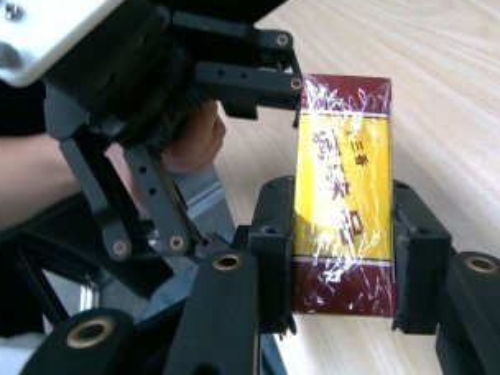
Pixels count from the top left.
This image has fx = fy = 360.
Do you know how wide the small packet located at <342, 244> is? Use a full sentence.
Side to side, the width of the small packet located at <342, 244> is about 2.4 cm.
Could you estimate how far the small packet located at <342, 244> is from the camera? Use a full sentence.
From the viewpoint of this photo, the small packet located at <342, 244> is 8.8 cm away.
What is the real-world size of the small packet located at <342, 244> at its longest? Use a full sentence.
The object referred to as the small packet located at <342, 244> is roughly 6.5 cm long.
